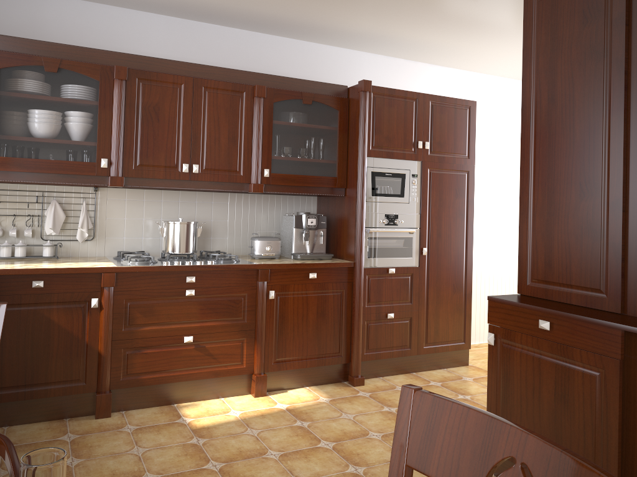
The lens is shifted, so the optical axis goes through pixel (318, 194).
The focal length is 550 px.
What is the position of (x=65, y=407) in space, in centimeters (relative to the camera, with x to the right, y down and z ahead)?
(-135, 113, 292)

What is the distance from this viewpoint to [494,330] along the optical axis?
2.40 metres

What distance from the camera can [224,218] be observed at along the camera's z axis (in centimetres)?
391

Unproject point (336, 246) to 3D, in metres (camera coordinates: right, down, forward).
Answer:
(0.13, 0.38, 3.94)

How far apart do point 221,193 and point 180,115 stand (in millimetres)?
761

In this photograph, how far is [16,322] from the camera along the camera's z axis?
111 inches

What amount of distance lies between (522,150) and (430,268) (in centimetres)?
167

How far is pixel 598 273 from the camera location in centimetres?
215

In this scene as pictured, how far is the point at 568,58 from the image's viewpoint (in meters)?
2.31

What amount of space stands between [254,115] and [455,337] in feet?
7.24

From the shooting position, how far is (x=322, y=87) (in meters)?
3.77

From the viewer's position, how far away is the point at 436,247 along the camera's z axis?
159 inches

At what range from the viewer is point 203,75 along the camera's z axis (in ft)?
11.1

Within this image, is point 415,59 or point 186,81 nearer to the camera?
point 186,81

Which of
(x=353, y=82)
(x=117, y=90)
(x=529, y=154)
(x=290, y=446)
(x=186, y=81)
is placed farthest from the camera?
(x=353, y=82)

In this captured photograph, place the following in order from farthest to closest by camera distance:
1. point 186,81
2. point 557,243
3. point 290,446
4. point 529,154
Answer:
point 186,81, point 290,446, point 529,154, point 557,243

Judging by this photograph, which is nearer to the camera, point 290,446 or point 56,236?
point 290,446

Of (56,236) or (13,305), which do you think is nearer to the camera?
(13,305)

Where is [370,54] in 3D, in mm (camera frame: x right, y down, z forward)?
(423, -1138, 4475)

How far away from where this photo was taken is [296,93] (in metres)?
3.66

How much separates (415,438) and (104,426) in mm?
2657

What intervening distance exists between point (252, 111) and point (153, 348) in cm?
155

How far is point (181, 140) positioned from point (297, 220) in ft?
3.14
